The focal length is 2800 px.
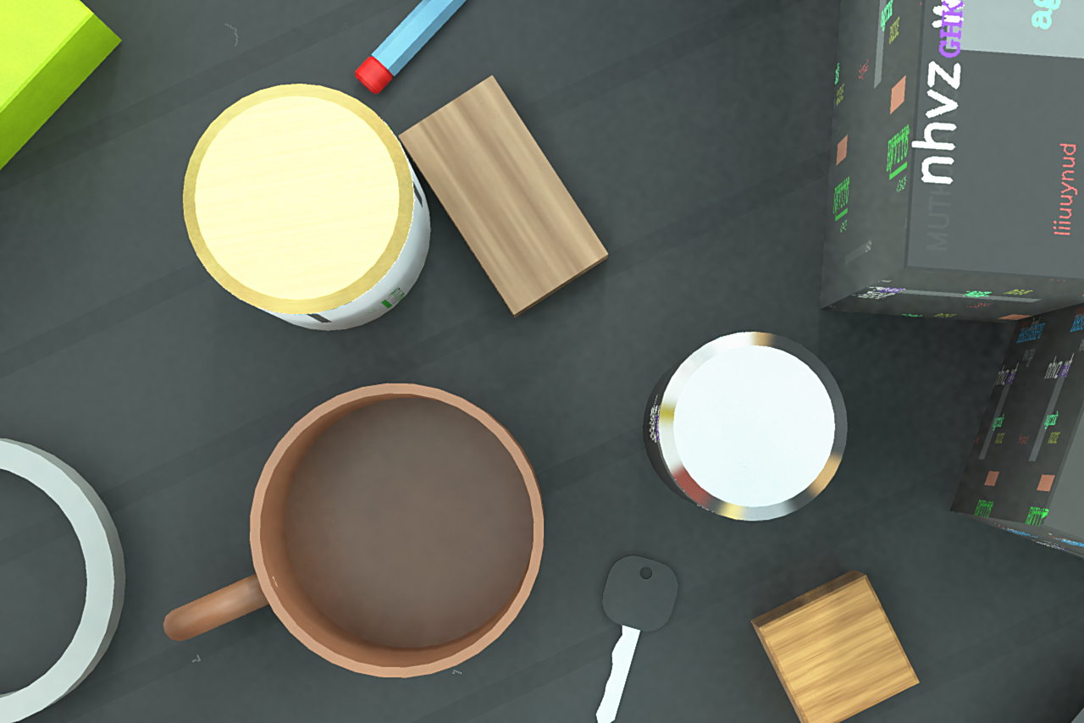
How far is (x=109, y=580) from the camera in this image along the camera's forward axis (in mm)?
891

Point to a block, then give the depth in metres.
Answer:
[503, 195], 0.897 metres

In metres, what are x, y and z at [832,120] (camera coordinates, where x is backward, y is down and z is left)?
(-0.916, -0.079, -0.095)

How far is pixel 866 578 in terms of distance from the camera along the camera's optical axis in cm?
87.7

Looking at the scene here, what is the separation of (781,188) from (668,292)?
5.0 cm

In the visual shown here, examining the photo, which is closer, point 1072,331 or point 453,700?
point 1072,331

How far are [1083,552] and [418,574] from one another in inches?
8.45

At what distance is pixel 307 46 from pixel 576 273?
11.8 centimetres

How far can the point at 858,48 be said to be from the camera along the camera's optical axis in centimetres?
85.1

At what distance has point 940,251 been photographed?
70.0 cm

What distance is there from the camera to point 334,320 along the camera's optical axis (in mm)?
851

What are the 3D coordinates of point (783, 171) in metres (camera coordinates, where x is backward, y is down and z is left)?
(-0.918, -0.062, -0.079)

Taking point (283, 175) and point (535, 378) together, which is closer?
point (283, 175)

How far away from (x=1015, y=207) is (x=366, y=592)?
297mm

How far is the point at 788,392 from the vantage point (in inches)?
30.79

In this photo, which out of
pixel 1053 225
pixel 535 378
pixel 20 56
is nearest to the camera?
pixel 1053 225

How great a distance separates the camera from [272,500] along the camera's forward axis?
860 mm

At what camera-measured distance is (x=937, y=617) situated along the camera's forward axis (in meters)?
0.914
